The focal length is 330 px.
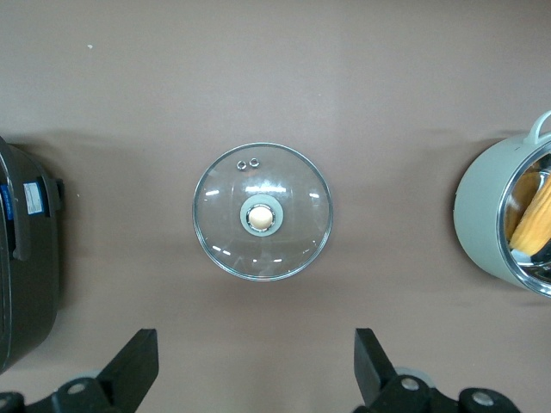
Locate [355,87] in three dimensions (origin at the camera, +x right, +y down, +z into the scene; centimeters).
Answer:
(12.8, -20.3, 54.9)

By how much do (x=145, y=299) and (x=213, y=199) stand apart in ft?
0.723

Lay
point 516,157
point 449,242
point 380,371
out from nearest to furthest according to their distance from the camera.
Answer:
point 380,371
point 516,157
point 449,242

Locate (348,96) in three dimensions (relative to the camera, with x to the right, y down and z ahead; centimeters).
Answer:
(11.6, -18.8, 55.1)

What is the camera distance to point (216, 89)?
0.548 m

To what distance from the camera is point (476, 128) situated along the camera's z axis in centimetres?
56.0

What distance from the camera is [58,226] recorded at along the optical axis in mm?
574

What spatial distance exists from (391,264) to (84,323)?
56.0cm

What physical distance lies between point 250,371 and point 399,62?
0.600 metres

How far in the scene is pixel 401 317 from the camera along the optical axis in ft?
1.977

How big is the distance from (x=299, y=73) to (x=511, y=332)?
0.603 m

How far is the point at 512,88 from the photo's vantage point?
0.552 m

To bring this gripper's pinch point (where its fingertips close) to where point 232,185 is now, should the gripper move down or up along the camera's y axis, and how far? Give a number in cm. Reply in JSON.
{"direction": "up", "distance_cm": 10.4}

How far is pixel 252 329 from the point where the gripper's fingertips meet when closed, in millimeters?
465

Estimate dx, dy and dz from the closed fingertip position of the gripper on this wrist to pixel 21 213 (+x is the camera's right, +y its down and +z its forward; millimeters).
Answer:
(-326, -58, 269)

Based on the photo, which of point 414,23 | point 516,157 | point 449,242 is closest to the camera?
point 516,157

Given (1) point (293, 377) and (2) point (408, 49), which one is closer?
(2) point (408, 49)

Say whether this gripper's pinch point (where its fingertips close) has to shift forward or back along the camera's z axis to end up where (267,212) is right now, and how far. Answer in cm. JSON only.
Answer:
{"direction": "forward", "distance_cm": 35.2}

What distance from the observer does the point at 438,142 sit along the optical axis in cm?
56.2

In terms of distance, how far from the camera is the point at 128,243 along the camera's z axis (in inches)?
22.80

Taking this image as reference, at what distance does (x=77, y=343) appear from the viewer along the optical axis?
60.2cm

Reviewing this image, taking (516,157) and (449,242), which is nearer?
(516,157)

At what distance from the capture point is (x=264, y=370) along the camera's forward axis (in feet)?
2.010

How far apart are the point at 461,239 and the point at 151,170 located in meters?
0.536

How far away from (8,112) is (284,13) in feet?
1.583

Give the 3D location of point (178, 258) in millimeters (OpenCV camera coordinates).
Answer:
(-174, 85, 584)
